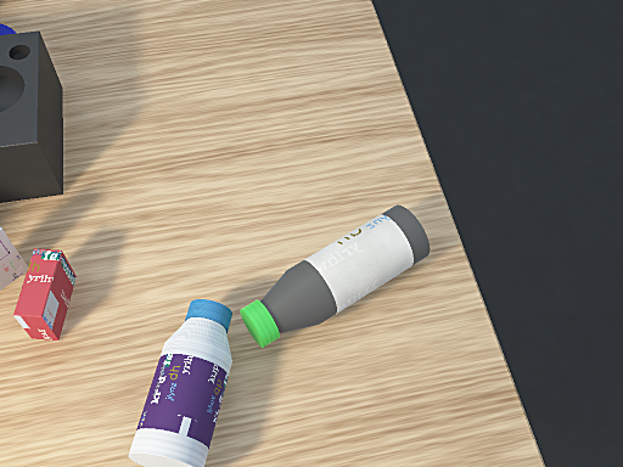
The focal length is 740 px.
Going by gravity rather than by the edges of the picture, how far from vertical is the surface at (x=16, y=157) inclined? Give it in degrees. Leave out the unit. 0
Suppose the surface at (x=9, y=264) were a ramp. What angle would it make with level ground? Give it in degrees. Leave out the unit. 90
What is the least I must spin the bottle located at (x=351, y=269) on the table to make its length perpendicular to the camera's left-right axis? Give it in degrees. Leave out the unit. 54
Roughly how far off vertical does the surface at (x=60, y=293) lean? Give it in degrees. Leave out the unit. 0
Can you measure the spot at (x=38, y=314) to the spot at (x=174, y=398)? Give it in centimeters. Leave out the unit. 11.2
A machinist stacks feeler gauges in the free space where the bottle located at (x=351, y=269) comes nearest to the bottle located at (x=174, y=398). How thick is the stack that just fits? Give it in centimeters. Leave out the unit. 0.5
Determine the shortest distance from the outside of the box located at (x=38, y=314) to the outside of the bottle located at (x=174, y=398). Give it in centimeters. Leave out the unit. 8.0
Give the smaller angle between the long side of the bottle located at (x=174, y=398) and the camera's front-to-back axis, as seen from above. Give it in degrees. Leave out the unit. 10
